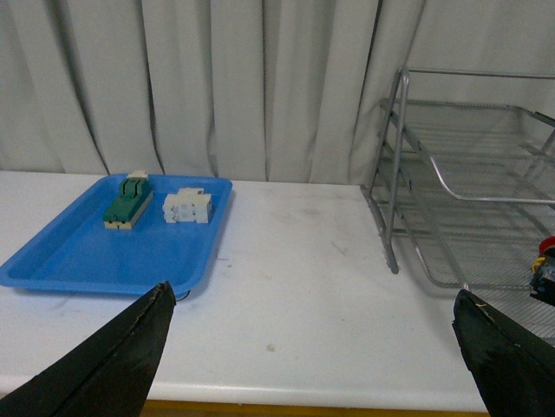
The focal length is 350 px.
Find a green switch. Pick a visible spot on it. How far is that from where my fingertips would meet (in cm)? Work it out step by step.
Where the fingertips would meet: pixel (307, 286), depth ≈ 10.2 cm
Green switch: pixel (126, 202), depth ≈ 60.4 cm
Forward = object depth − fingertip depth = 60.4 − 10.2 = 50.2 cm
Right of the fingertips ≈ -27.3 cm
Down from the fingertips ≈ -4.0 cm
Distance = √(forward² + right² + down²) = √(50.2² + (-27.3)² + (-4.0)²) = 57.3 cm
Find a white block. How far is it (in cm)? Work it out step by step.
Position in the image: (188, 208)
Edge pixels: (163, 205), (211, 205)
Apparent span = 211 − 163 = 48 px
Actual span ≈ 8.1 cm
Distance from the camera = focal length × actual span / apparent span = 350 × 8.1 / 48 = 59.1 cm
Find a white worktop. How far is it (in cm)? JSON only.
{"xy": [295, 287], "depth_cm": 47.8}
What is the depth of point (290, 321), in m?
0.428
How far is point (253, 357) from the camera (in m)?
0.382
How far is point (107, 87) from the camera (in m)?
0.641
